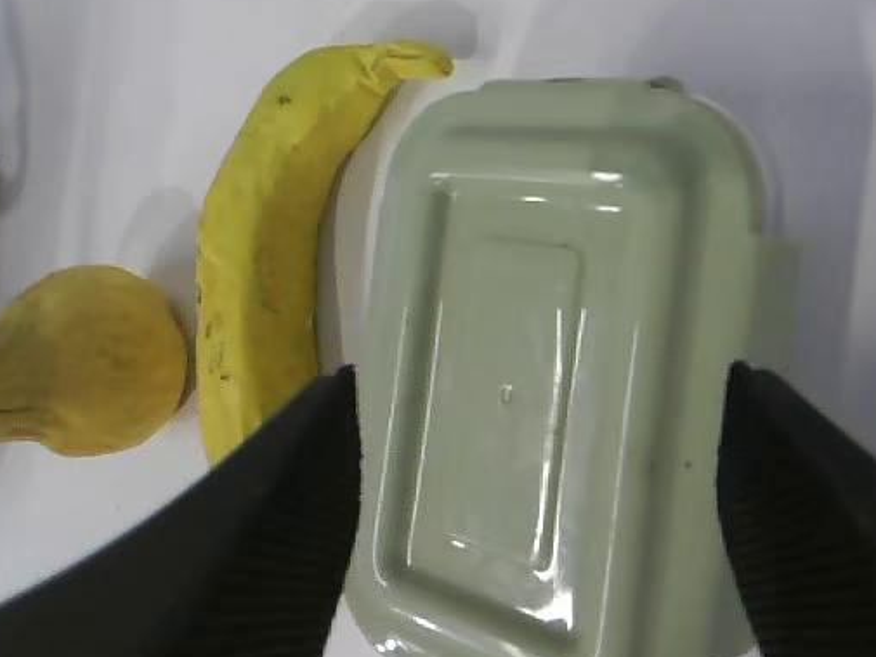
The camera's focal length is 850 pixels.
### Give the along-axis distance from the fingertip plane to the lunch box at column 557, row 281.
Approximately 6 cm.

